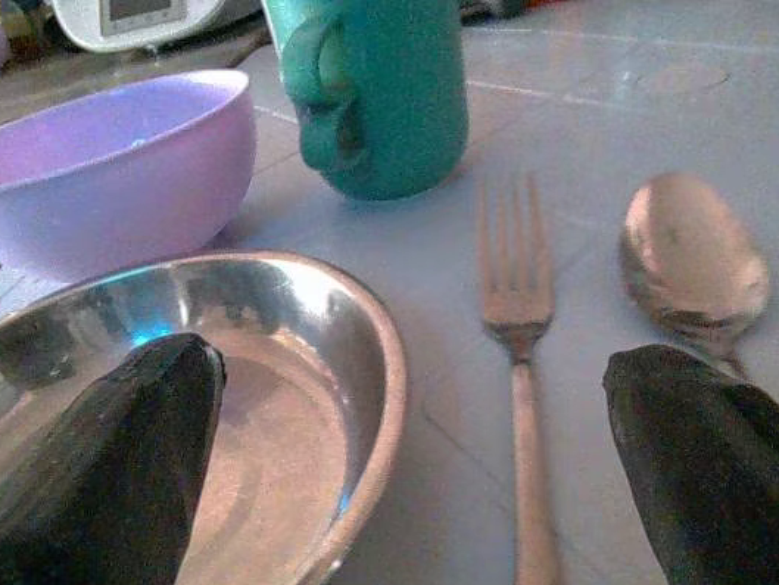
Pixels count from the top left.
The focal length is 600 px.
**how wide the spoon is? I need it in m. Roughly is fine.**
0.05

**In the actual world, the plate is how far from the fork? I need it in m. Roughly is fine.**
0.08

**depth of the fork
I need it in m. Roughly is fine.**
0.18

